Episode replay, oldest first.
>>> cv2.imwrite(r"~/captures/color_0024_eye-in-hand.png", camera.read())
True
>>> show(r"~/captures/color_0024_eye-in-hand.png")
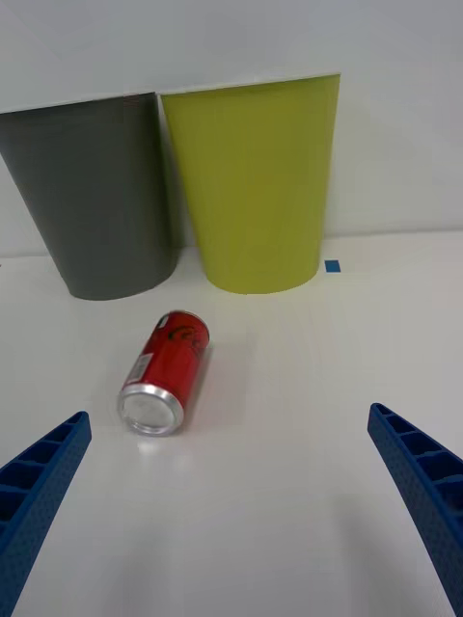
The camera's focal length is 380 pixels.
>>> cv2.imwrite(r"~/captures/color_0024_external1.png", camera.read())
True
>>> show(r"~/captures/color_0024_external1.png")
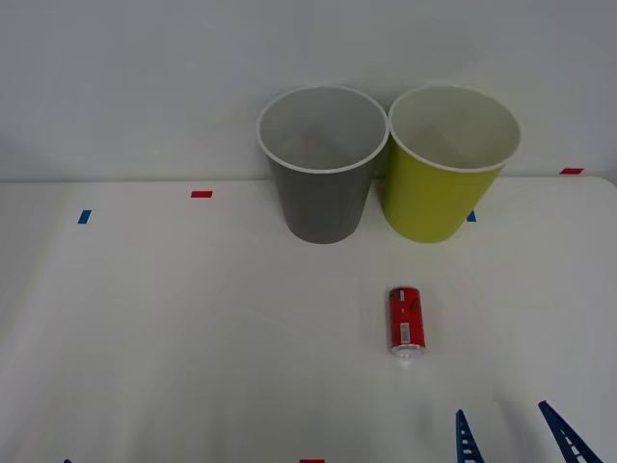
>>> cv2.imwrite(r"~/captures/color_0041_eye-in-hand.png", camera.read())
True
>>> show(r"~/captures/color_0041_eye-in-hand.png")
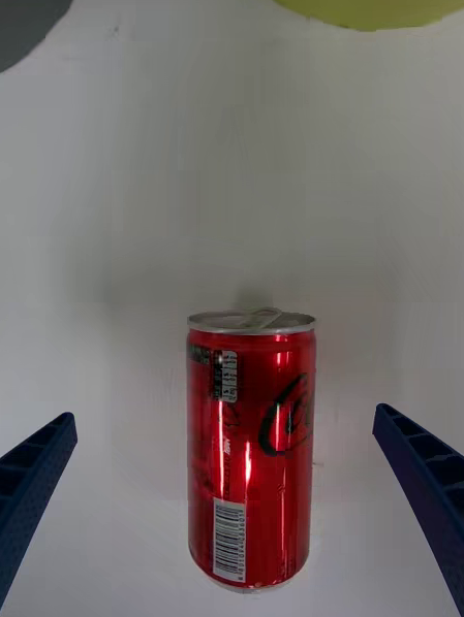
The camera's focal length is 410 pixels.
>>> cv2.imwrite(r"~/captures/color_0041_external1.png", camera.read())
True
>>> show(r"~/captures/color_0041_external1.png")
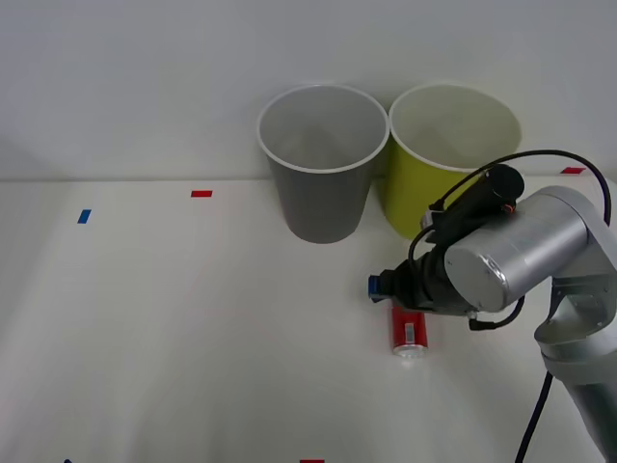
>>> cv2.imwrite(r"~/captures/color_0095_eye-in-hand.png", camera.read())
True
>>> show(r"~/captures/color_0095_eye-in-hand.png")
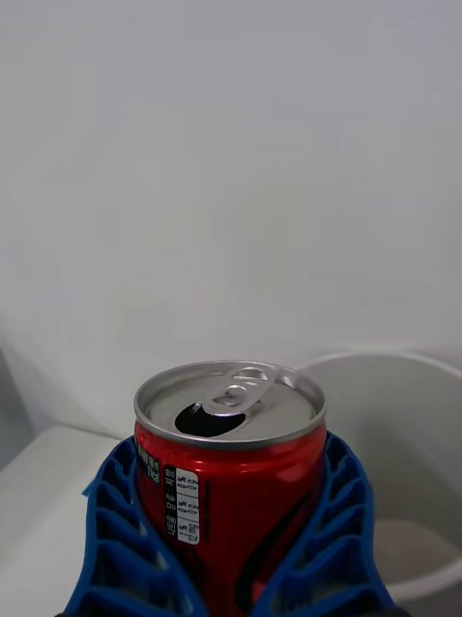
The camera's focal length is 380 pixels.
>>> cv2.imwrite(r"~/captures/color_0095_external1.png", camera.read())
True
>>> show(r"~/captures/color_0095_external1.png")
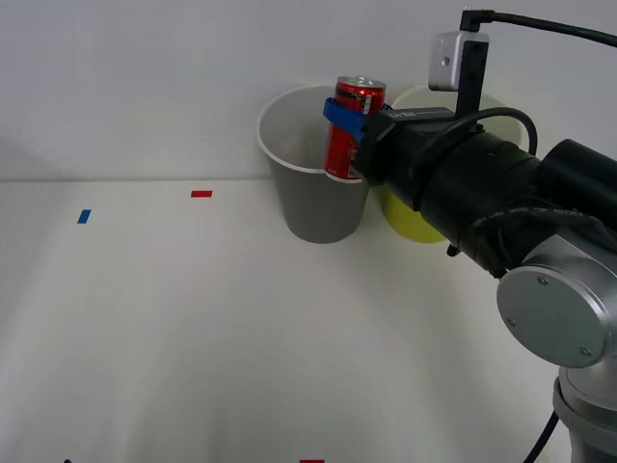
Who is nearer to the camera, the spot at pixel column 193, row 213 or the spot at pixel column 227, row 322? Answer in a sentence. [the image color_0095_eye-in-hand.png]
The spot at pixel column 193, row 213 is closer to the camera.

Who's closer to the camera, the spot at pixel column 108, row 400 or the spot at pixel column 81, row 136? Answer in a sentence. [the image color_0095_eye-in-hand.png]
I'd say the spot at pixel column 81, row 136.

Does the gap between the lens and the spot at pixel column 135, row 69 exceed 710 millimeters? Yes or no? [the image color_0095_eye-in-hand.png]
No.

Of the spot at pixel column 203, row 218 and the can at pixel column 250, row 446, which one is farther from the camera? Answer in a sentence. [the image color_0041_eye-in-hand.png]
The spot at pixel column 203, row 218 is deeper.

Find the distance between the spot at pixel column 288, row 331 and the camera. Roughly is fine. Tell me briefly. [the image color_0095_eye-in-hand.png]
390 millimeters from the camera.

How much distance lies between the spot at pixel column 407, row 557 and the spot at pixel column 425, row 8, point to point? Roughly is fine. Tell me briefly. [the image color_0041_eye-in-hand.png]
Around 242 millimeters, point to point.

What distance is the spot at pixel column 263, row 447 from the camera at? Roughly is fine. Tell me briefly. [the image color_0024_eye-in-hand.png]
About 280 millimeters from the camera.

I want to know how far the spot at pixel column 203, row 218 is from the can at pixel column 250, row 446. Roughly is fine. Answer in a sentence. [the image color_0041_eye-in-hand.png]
That's roughly 103 millimeters.

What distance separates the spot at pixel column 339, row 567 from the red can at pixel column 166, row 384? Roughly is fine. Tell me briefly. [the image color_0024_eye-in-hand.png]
Looks like 155 millimeters.

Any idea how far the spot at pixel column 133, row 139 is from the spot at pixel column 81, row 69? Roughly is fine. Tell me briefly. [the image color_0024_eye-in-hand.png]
roughly 199 millimeters

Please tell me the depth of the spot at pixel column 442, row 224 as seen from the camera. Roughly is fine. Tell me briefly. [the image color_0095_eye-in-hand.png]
Somewhere near 269 millimeters.

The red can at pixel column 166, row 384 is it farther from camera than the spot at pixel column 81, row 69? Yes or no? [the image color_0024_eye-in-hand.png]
No.

